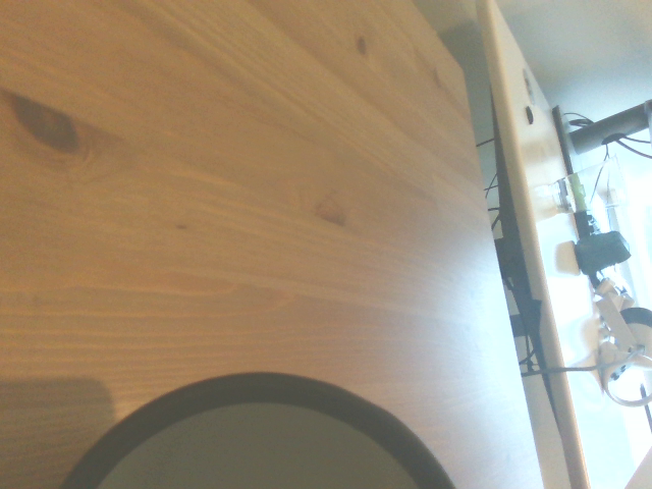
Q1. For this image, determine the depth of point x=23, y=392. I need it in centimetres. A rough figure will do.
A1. Approx. 17 cm.

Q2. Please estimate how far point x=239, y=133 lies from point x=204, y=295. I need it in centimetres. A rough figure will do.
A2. Approx. 9 cm.

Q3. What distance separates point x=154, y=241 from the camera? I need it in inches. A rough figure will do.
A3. Approx. 9 in.

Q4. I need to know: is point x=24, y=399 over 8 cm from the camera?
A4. Yes.

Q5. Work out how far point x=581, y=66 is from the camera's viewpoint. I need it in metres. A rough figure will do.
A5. Approx. 1.29 m.

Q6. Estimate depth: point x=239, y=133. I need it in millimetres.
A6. Approx. 298 mm.

